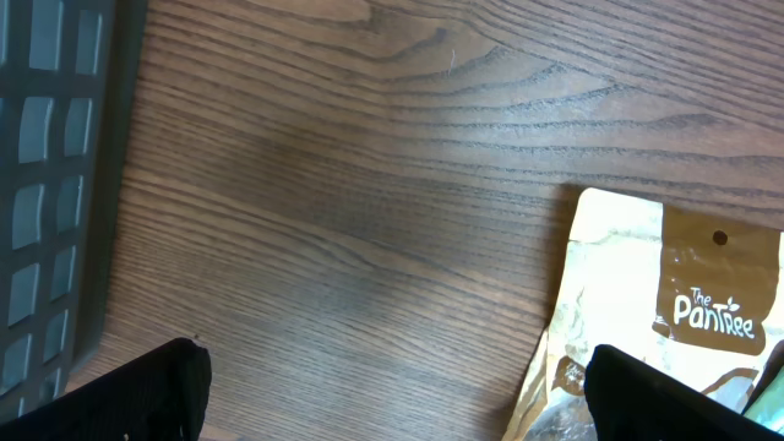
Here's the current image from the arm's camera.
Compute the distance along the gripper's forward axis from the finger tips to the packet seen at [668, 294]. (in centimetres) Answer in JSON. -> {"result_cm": 8.5}
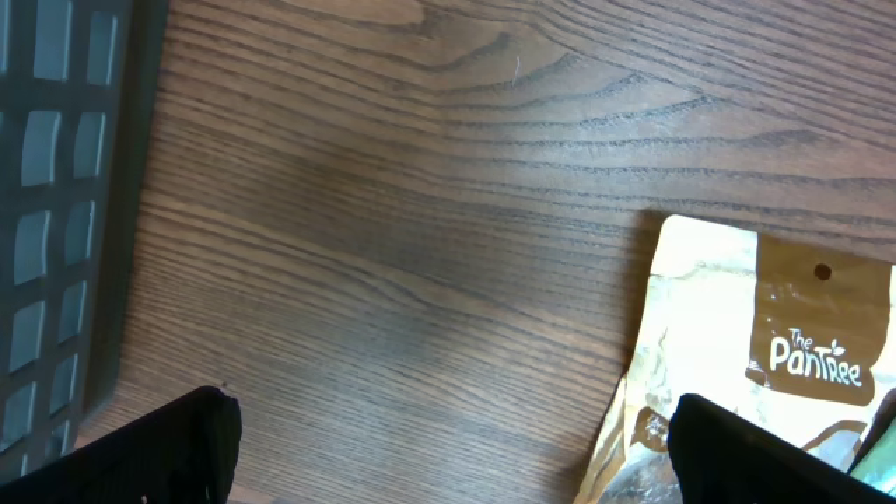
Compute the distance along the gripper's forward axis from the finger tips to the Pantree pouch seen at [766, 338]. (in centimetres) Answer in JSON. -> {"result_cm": 8.5}
